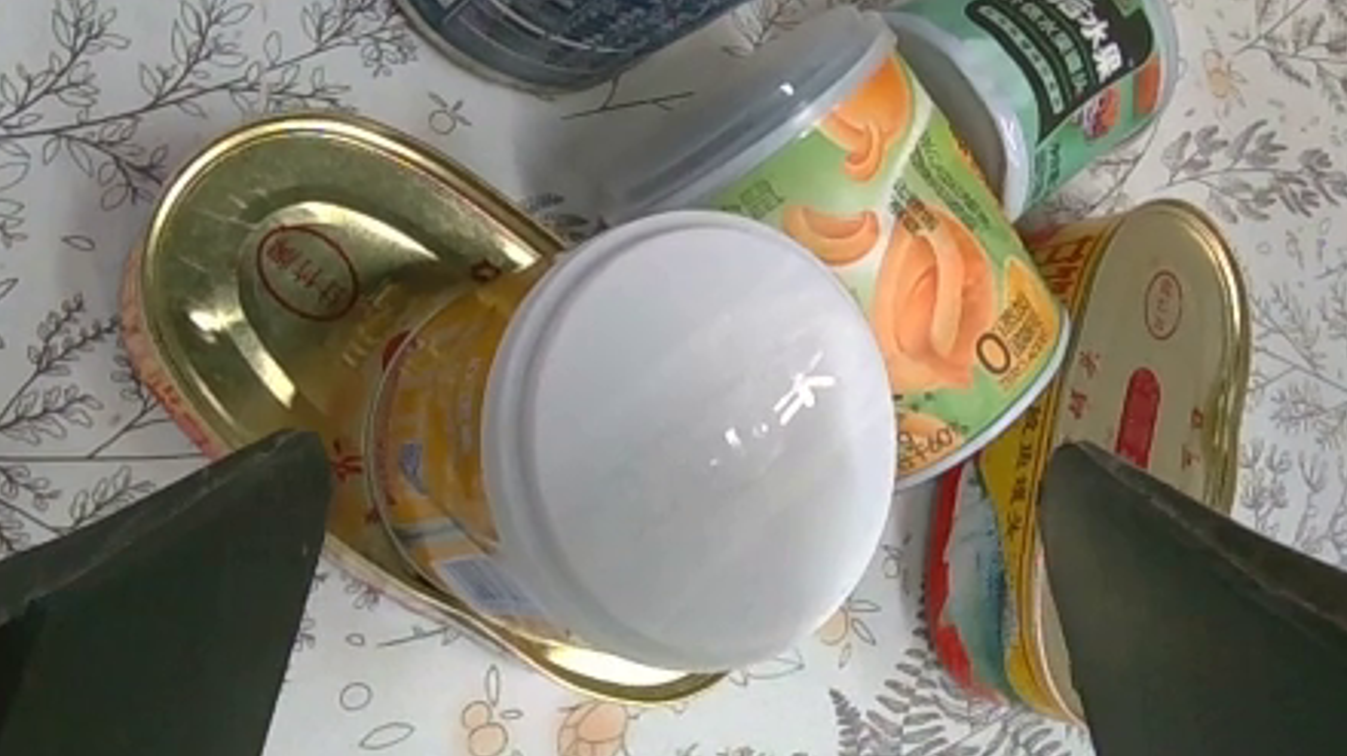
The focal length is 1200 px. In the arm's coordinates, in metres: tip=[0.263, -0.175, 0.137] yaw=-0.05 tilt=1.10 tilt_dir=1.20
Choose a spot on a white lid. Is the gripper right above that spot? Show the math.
White lid: at (687, 420)
Spot straight below the gripper: (622, 461)
Offset right in the picture ≈ 0.010 m
Offset up in the picture ≈ 0.006 m
Picture right, in the arm's axes = (cos(yaw), sin(yaw)) = (cos(-0.05), sin(-0.05)) = (0.999, -0.050)
Picture up, in the arm's axes = (-sin(yaw), cos(yaw)) = (0.050, 0.999)
Move = offset right * picture right + offset up * picture up = 0.010 * (0.999, -0.050) + 0.006 * (0.050, 0.999) = (0.010, 0.005) m
Goal = tip + move = (0.263, -0.175) + (0.010, 0.005) = (0.273, -0.170) m
Distance to move = sqrt(0.010^2 + 0.005^2) = 0.011 m
Lined up (within 0.02 m)? 0.011 < 0.02, so yes
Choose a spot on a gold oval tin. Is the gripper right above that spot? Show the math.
Gold oval tin: at (313, 234)
Spot straight below the gripper: (622, 461)
Offset right in the picture ≈ -0.024 m
Offset up in the picture ≈ 0.042 m
Picture right, in the arm's axes = (cos(yaw), sin(yaw)) = (cos(-0.05), sin(-0.05)) = (0.999, -0.050)
Picture up, in the arm's axes = (-sin(yaw), cos(yaw)) = (0.050, 0.999)
Move = offset right * picture right + offset up * picture up = -0.024 * (0.999, -0.050) + 0.042 * (0.050, 0.999) = (-0.022, 0.043) m
Goal = tip + move = (0.263, -0.175) + (-0.022, 0.043) = (0.241, -0.132) m
Distance to move = sqrt((-0.022)^2 + 0.043^2) = 0.048 m
Lined up (within 0.02 m)? 0.048 >= 0.02, so no
